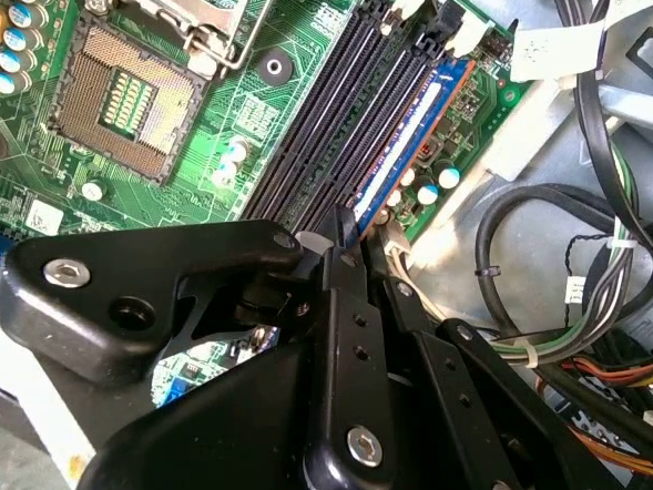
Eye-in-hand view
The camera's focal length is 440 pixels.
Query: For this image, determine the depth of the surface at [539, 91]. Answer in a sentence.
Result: The distance between the lens and the surface at [539, 91] is 16.0 centimetres.
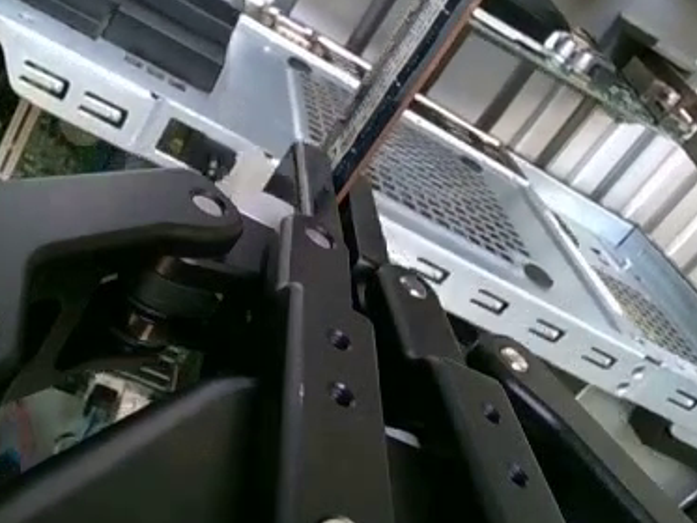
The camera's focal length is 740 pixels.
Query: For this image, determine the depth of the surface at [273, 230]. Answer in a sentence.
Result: The distance between the lens and the surface at [273, 230] is 12.2 centimetres.
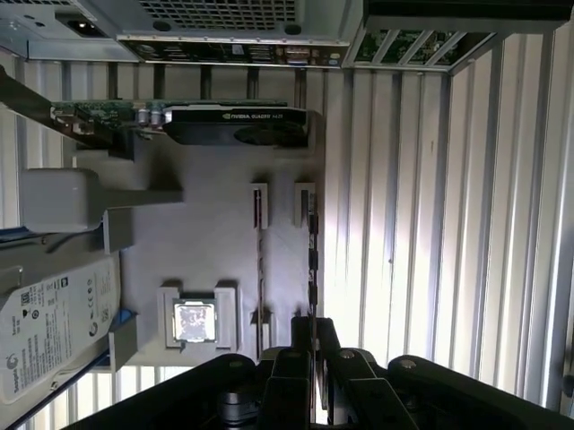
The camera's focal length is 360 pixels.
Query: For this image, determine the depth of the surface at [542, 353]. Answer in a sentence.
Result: The distance between the lens and the surface at [542, 353] is 30.5 centimetres.
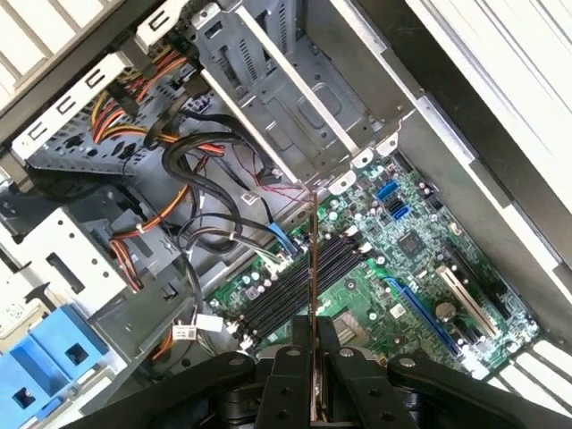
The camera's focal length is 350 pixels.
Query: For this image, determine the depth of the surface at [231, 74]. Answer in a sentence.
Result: The distance between the lens and the surface at [231, 74] is 29.0 centimetres.
